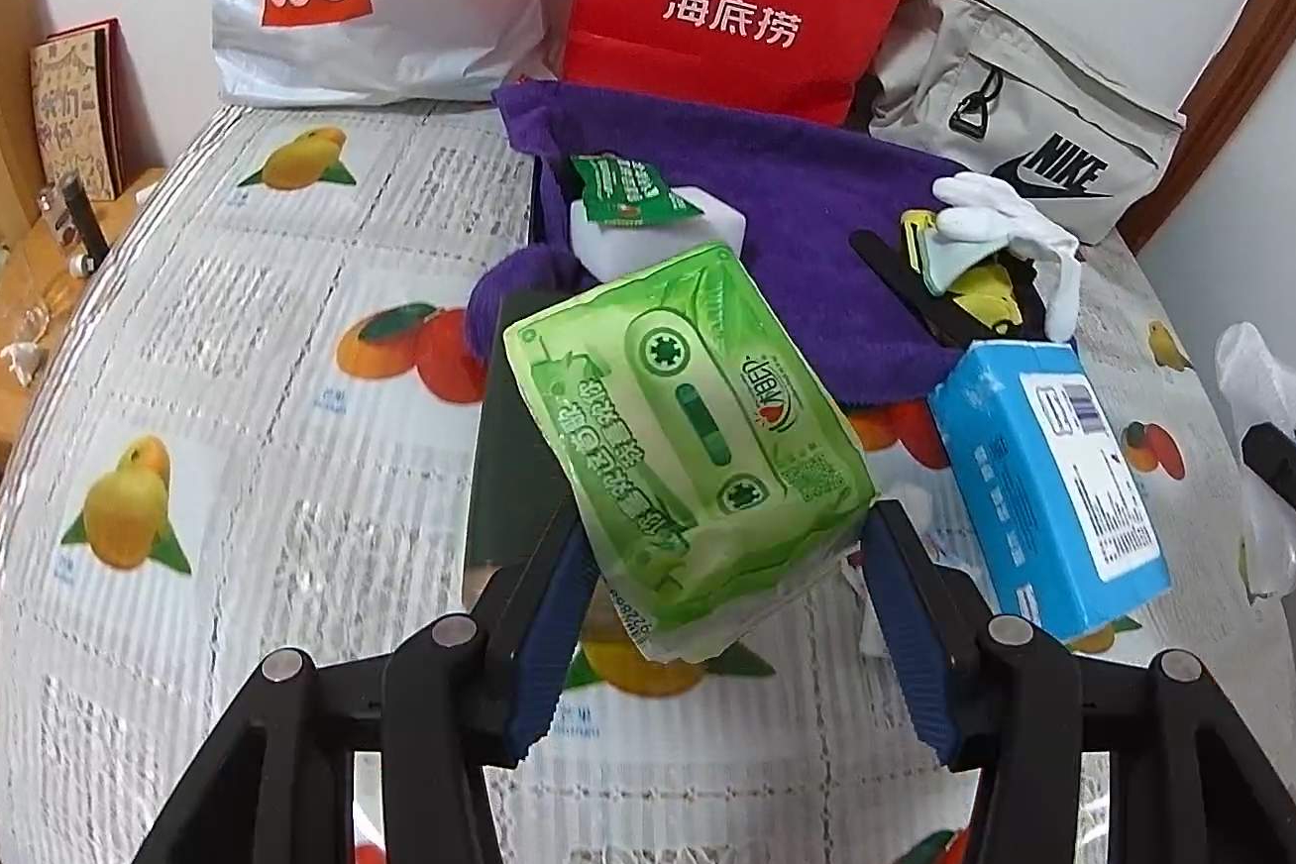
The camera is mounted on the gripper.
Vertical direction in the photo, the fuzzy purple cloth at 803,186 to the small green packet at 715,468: down.
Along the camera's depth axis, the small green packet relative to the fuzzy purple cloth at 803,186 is closer.
